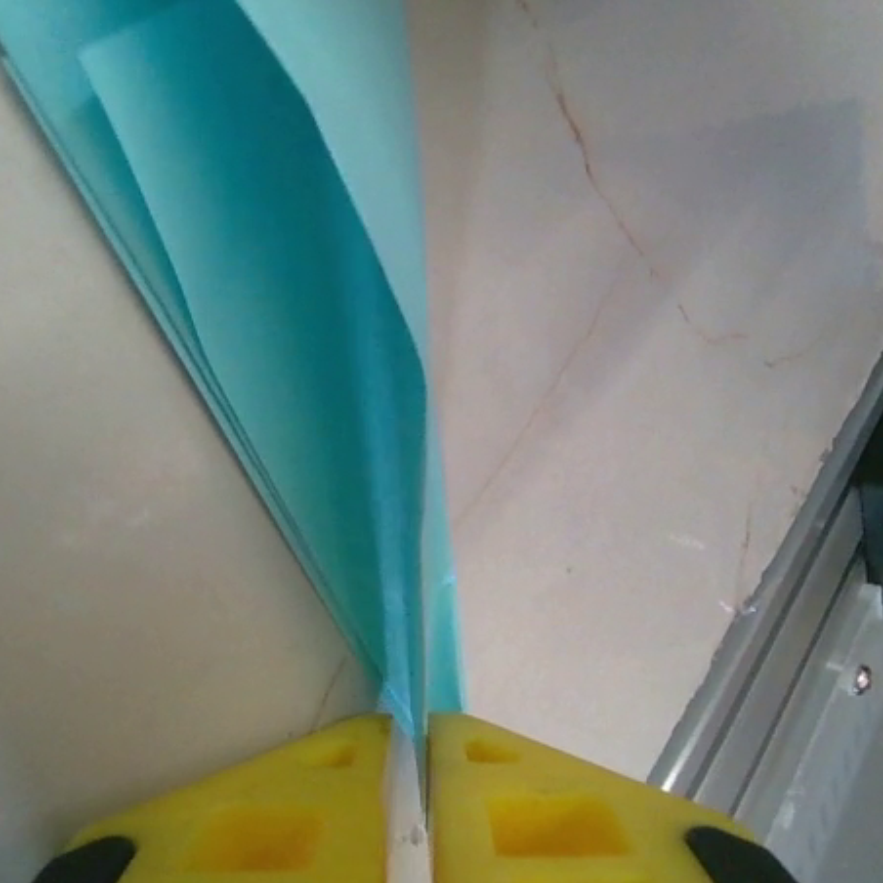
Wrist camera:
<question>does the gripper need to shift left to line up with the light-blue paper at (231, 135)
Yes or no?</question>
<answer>Yes</answer>
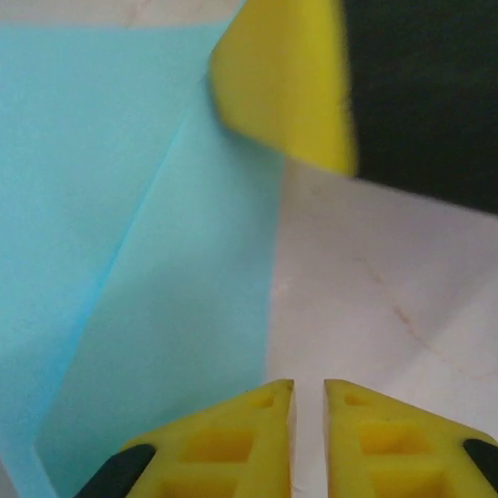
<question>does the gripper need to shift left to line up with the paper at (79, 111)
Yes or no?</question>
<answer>Yes</answer>
